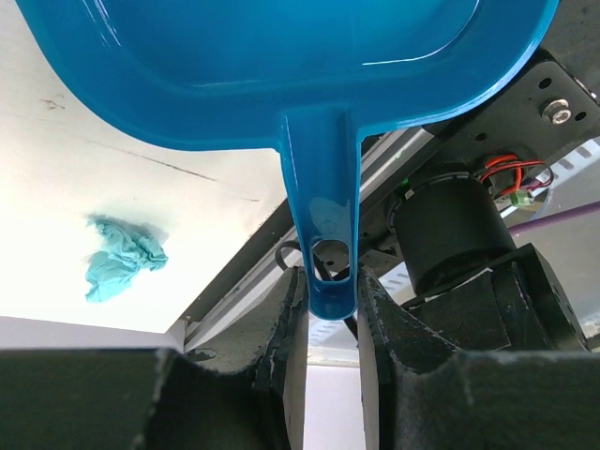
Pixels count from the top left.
At what distance from the camera does the point at (105, 270) appear?
[A] 0.267 m [B] 0.542 m
Answer:
A
Let me know the depth of the blue dustpan at (292, 56).
[A] 0.069 m [B] 0.117 m
Answer:
B
Has the point at (121, 304) got more than 0.2 m of space between it and the camera?
[A] No [B] Yes
Answer:
B
How far from the camera would you say the point at (276, 90) is?
[A] 0.474 m [B] 0.964 m [C] 0.233 m [D] 0.114 m
Answer:
D
distance camera the point at (570, 67)
[A] 0.191 m [B] 0.102 m
Answer:
A
